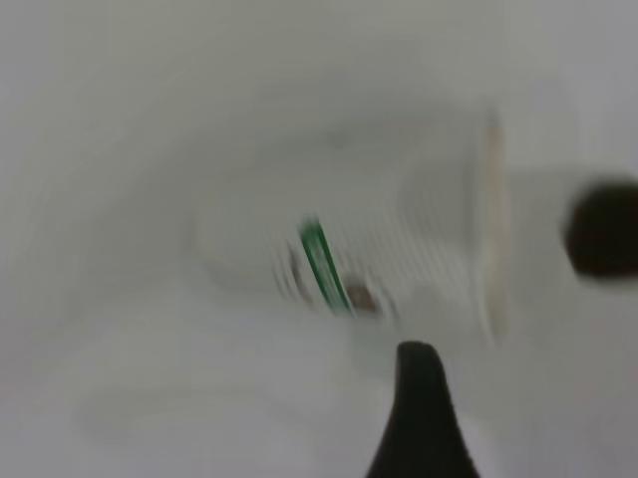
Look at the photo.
(1) How far apart are the stain near x=118, y=410 and the cup near x=379, y=258 in real space, point to point? (Unit: metres) Use a full sentence.
Solution: The stain near x=118, y=410 and the cup near x=379, y=258 are 0.168 metres apart.
(2) What depth would a depth sensor at the camera report for the cup near x=379, y=258? (Unit: metres) Use a full sentence.
Solution: The distance from the camera to the cup near x=379, y=258 is 0.303 metres.
(3) Estimate the distance between the camera and point x=405, y=383. (Unit: metres) Tell me briefly.
Solution: By my estimate, point x=405, y=383 is 0.105 metres from the camera.
(4) Can you tell if point x=84, y=157 is more than 0.2 metres away from the camera?
Solution: yes
